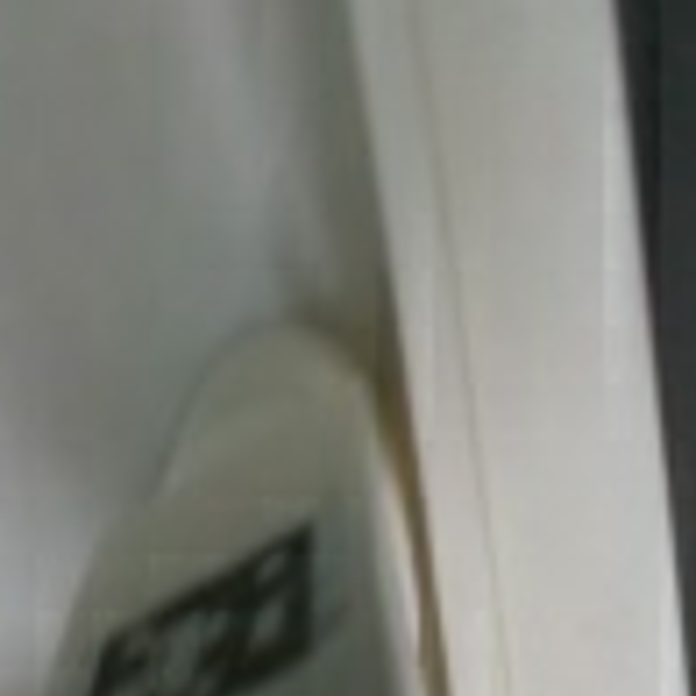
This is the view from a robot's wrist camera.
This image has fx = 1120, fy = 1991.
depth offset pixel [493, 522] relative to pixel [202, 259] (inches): -0.9
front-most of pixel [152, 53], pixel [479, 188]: pixel [479, 188]
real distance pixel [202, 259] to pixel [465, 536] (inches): 1.7
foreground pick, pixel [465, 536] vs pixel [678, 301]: pixel [465, 536]
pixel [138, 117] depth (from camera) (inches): 5.8
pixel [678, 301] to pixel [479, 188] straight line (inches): 1.7
